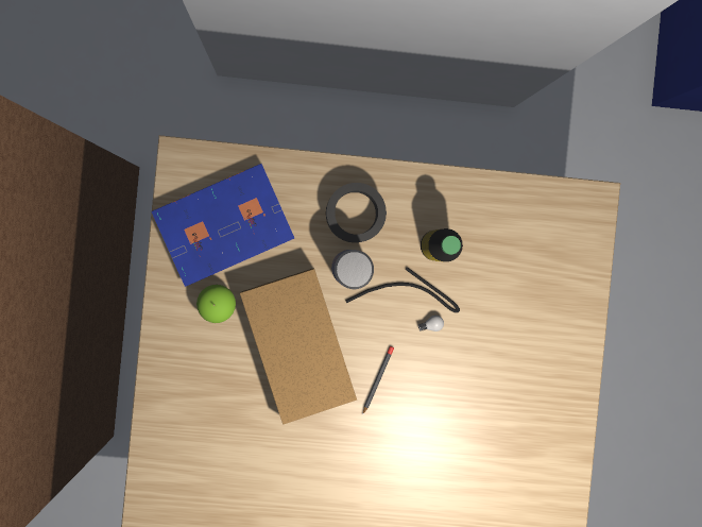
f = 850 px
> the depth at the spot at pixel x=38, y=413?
Roughly 1.6 m
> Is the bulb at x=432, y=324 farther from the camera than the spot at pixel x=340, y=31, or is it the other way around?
The spot at pixel x=340, y=31
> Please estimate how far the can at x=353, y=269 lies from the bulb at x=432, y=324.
Roughly 0.2 m
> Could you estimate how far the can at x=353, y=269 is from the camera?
Roughly 1.4 m
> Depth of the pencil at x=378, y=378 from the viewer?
Roughly 1.5 m
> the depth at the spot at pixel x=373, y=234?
Roughly 1.5 m
